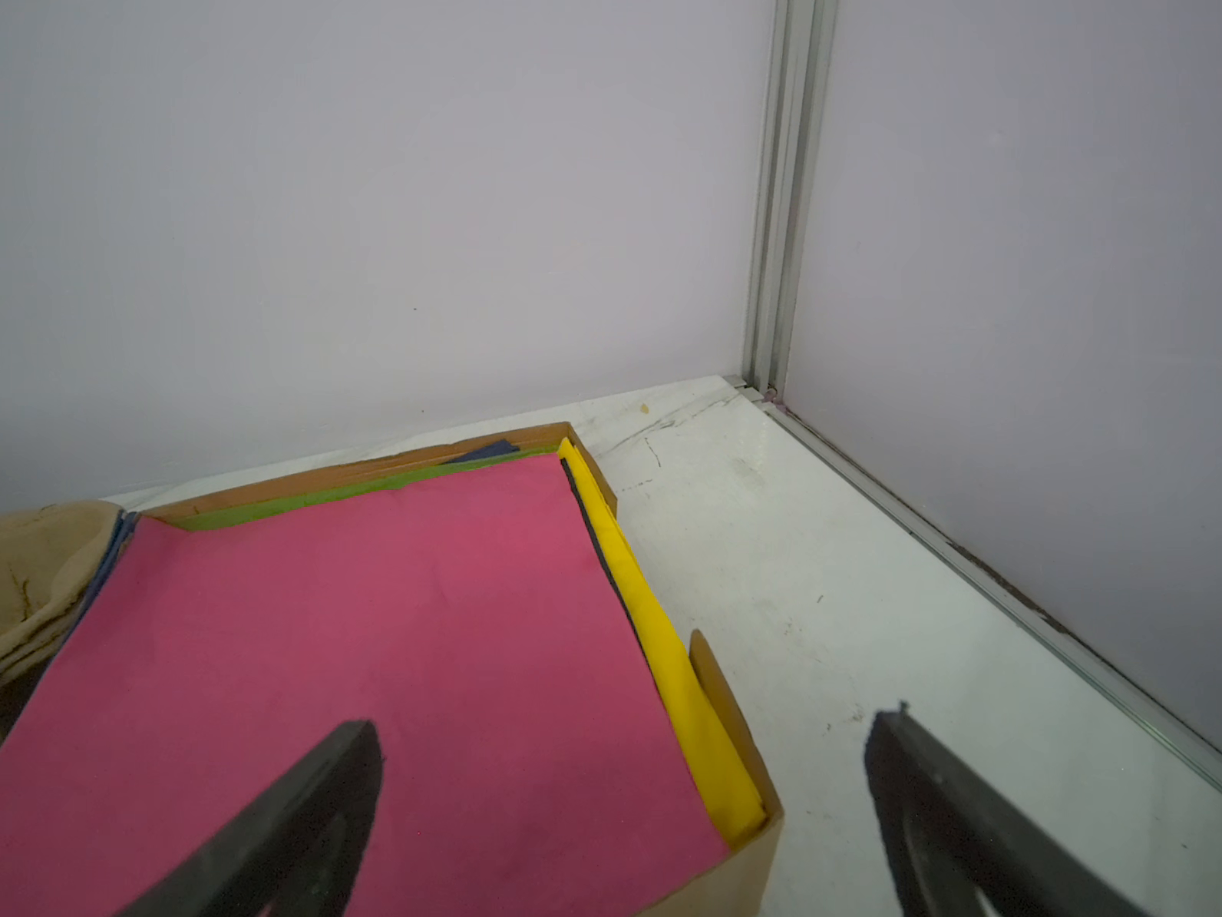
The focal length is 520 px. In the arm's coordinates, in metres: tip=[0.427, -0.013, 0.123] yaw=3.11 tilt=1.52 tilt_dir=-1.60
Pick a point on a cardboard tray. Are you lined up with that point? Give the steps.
Cardboard tray: pixel (718, 694)
Going straight down, the gripper lands at: (629, 903)
Offset right in the picture ≈ 0.029 m
Offset up in the picture ≈ 0.050 m
Picture right, in the arm's axes = (cos(yaw), sin(yaw)) = (cos(3.11), sin(3.11)) = (-1.000, 0.032)
Picture up, in the arm's axes = (-sin(yaw), cos(yaw)) = (-0.032, -1.000)
Move = offset right × picture right + offset up × picture up = 0.029 × (-1.000, 0.032) + 0.050 × (-0.032, -1.000) = (-0.031, -0.049) m
New position = tip + move = (0.427, -0.013) + (-0.031, -0.049) = (0.396, -0.062) m
Distance to move = √((-0.031)² + (-0.049)²) = 0.058 m
Lined up (within 0.02 m)? 0.058 ≥ 0.02, so no
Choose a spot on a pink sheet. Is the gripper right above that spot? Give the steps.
Pink sheet: pixel (369, 655)
Going straight down, the gripper lands at: (629, 903)
Offset right in the picture ≈ -0.089 m
Offset up in the picture ≈ 0.064 m
Picture right, in the arm's axes = (cos(yaw), sin(yaw)) = (cos(3.11), sin(3.11)) = (-1.000, 0.032)
Picture up, in the arm's axes = (-sin(yaw), cos(yaw)) = (-0.032, -1.000)
Move = offset right × picture right + offset up × picture up = -0.089 × (-1.000, 0.032) + 0.064 × (-0.032, -1.000) = (0.087, -0.067) m
New position = tip + move = (0.427, -0.013) + (0.087, -0.067) = (0.514, -0.080) m
Distance to move = √(0.087² + (-0.067)²) = 0.110 m
Lined up (within 0.02 m)? 0.110 ≥ 0.02, so no
